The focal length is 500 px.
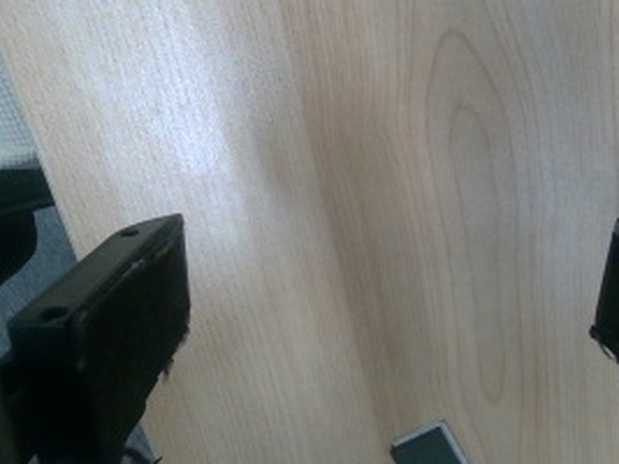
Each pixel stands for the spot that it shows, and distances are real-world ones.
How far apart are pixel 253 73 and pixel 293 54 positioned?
1.2cm

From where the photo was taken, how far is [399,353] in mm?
166

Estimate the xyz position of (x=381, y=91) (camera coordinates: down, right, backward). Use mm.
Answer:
(-40, 21, -142)

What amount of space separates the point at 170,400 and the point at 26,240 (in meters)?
0.266

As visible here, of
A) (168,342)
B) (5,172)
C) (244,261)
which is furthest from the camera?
(5,172)

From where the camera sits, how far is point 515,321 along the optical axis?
16.2cm

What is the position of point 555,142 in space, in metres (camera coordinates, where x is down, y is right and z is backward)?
(-0.027, 0.074, -0.146)

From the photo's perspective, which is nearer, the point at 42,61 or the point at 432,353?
the point at 42,61

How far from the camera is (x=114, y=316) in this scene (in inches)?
2.91

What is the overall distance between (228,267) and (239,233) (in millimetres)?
12

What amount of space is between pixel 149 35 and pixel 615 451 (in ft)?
0.683

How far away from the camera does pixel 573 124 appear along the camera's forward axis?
144mm

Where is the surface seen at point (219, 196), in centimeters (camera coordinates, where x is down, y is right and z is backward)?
(-1.1, -2.7, -15.2)

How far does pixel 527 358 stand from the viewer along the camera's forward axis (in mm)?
166

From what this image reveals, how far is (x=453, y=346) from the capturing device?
0.541ft

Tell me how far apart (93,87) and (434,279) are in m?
0.115

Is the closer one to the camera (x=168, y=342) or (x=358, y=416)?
(x=168, y=342)

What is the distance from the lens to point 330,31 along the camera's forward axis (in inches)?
5.43

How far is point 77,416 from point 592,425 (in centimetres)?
17.4

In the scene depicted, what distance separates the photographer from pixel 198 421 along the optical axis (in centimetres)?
17.4

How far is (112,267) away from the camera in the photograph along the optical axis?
0.255ft

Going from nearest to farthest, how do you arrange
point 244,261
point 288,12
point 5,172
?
point 288,12 → point 244,261 → point 5,172

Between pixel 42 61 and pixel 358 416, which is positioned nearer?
pixel 42 61
